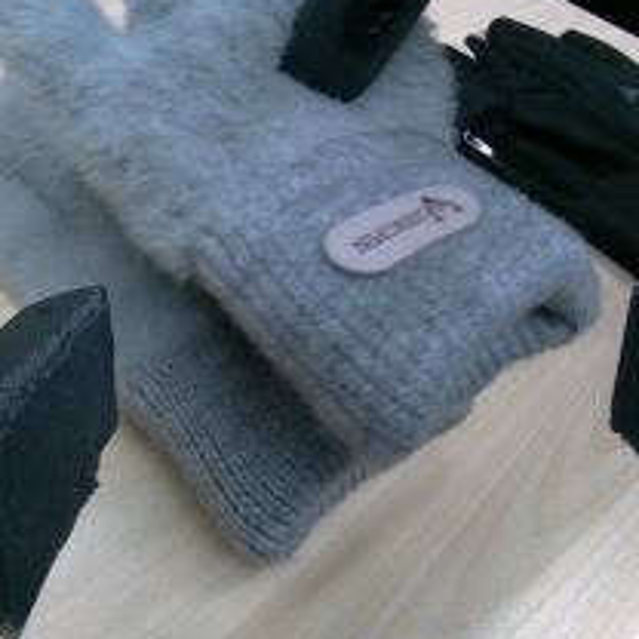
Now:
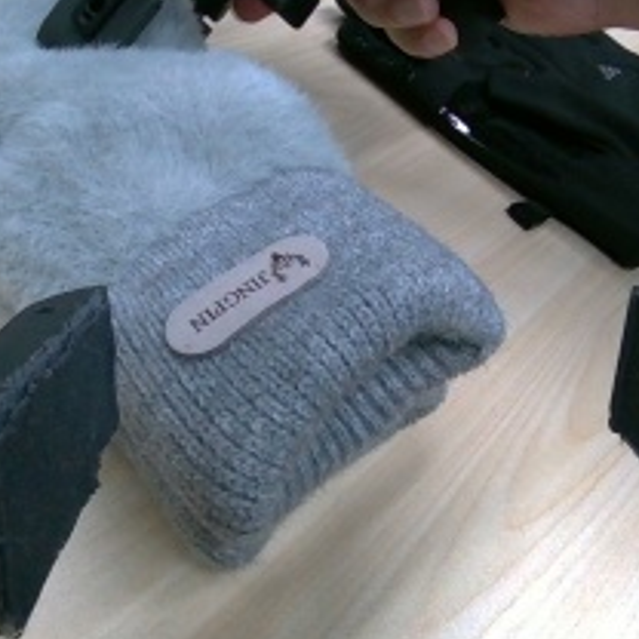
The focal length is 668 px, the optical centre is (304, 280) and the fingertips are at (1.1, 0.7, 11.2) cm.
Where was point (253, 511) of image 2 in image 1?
[293, 509]
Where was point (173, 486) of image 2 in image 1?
[215, 483]
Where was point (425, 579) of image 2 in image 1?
[456, 581]
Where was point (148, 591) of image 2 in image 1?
[195, 585]
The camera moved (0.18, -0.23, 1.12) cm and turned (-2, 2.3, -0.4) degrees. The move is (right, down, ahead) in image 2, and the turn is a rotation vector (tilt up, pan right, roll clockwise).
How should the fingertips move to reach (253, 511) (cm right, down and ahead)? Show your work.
Same point in image 1: (293, 509)
Lens distortion: small
Without the rotation = (293, 509) rotated by (2, -2.3, 0.4) degrees = (265, 483)
Parallax in y = 483 - 511 = -28 px
Pixels from centre = 483 - 280 = 203 px
Depth = (focal length × move down - pixels from centre × move ahead) / parallax = (668 × (-0.23) - 203 × 1.12) / (-28) = (-153.64 - 227.36) / (-28) = -381 / (-28) = 13.6 cm
Right of the camera = (x - centre x) × depth / focal length = (253 - 304) × 13.6 / 668 = -1.0 cm
Down from the camera = (y - centre y) × depth / focal length = (511 - 280) × 13.6 / 668 = 4.7 cm
From the fingertips = (right, down, depth) - fingertips = (-1.0, 4.7, 13.6) - (1.1, 0.7, 11.2) = (-2.1, 4.0, 2.4) cm
Would the fingertips close on that exact spot? no
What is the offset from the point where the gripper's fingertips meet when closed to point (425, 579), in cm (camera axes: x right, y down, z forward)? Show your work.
Same point in image 1: (456, 581)
Lens distortion: small
Without the rotation = (456, 581) rotated by (2, -2.3, 0.4) degrees = (424, 552)
Parallax in y = 552 - 579 = -27 px
Pixels from centre = 552 - 280 = 272 px
Depth = (focal length × move down - pixels from centre × move ahead) / parallax = (668 × (-0.23) - 272 × 1.12) / (-27) = (-153.64 - 304.64) / (-27) = -458.28 / (-27) = 17.0 cm
Right of the camera = (x - centre x) × depth / focal length = (425 - 304) × 17.0 / 668 = 3.1 cm
Down from the camera = (y - centre y) × depth / focal length = (579 - 280) × 17.0 / 668 = 7.6 cm
From the fingertips = (right, down, depth) - fingertips = (3.1, 7.6, 17.0) - (1.1, 0.7, 11.2) = (2.0, 6.9, 5.8) cm
Would the fingertips close on that exact spot? no
